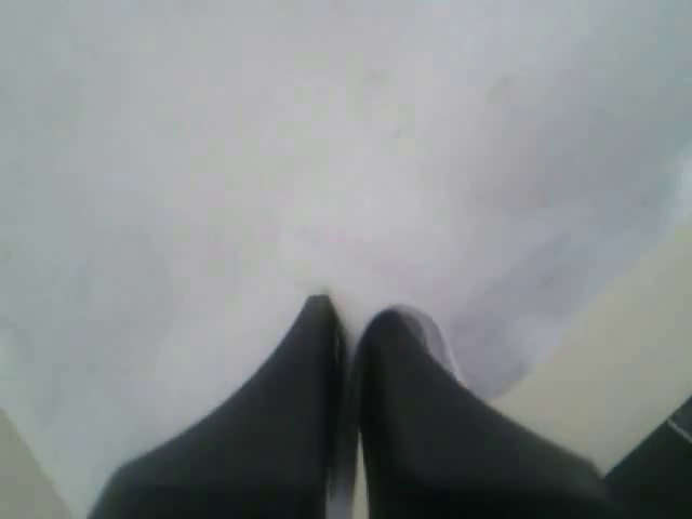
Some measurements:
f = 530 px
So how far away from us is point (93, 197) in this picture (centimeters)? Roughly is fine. 18 centimeters
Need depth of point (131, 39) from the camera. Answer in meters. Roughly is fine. 0.18 meters
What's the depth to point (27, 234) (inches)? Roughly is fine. 7 inches
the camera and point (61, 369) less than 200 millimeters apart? Yep
